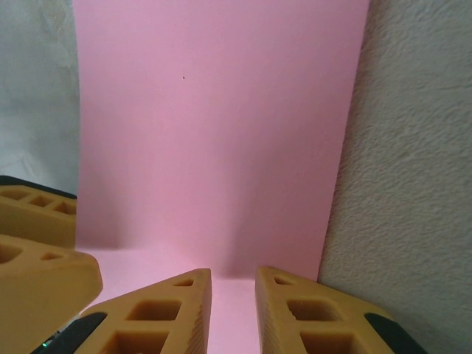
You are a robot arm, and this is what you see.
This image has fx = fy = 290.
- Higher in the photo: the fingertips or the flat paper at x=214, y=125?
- the flat paper at x=214, y=125
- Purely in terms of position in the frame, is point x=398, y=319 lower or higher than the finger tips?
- lower
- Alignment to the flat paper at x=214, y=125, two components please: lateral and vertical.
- 0.006m to the left / 0.048m up
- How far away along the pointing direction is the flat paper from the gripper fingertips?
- about 0.010m
